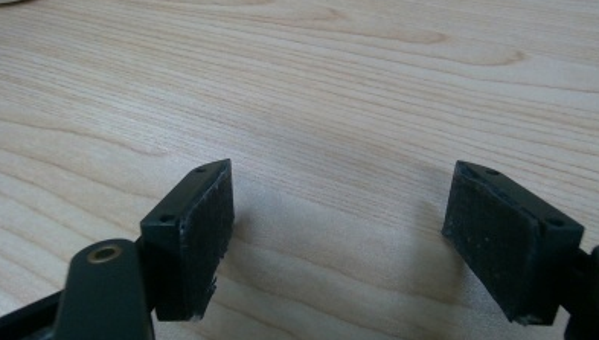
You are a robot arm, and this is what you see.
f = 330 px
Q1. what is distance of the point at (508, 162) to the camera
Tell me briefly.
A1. The depth is 11.5 cm.

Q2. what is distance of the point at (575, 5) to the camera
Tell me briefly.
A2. The depth is 15.5 cm.

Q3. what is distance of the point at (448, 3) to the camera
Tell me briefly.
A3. The depth is 15.7 cm.

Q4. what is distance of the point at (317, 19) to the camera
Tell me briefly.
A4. The depth is 15.3 cm.

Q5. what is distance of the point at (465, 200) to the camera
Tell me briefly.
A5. The depth is 8.2 cm.

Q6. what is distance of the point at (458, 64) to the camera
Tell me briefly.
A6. The depth is 13.8 cm.

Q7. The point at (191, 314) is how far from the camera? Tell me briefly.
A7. Depth: 6.6 cm.

